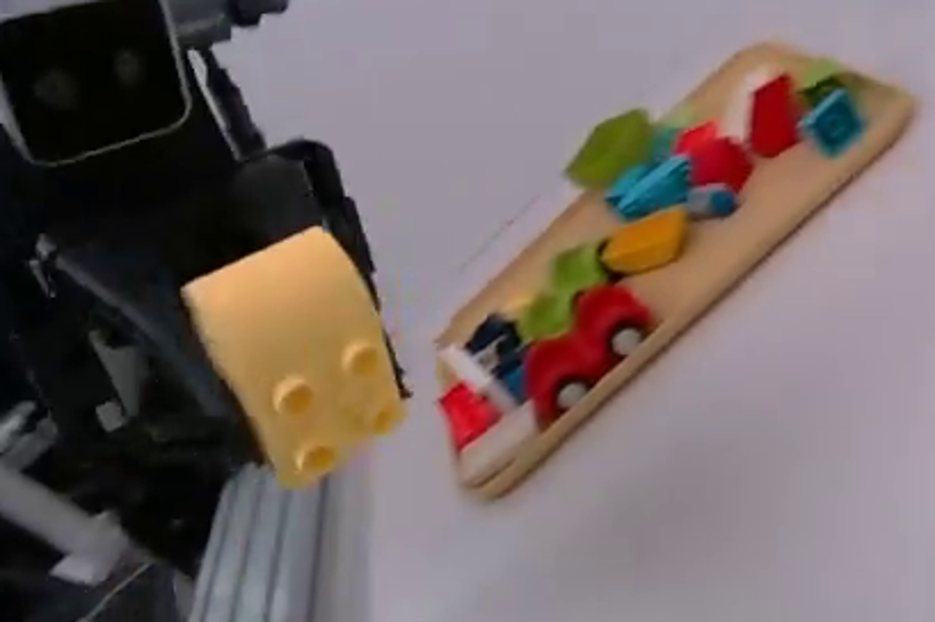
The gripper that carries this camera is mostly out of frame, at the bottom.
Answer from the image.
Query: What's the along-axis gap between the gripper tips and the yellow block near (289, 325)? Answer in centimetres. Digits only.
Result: 9.2
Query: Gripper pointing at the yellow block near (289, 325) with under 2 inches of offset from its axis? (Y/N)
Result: N
